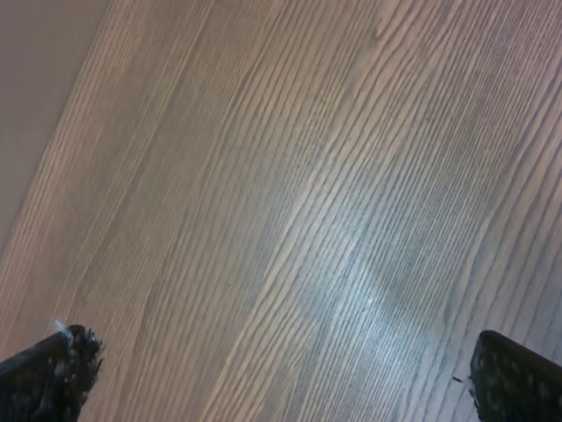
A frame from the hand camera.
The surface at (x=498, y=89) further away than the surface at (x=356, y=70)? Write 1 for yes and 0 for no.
0
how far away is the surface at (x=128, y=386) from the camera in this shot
44 centimetres
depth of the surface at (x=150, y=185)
47 centimetres
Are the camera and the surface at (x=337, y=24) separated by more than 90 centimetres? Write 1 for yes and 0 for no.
0
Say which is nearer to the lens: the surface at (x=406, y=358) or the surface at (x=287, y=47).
the surface at (x=406, y=358)
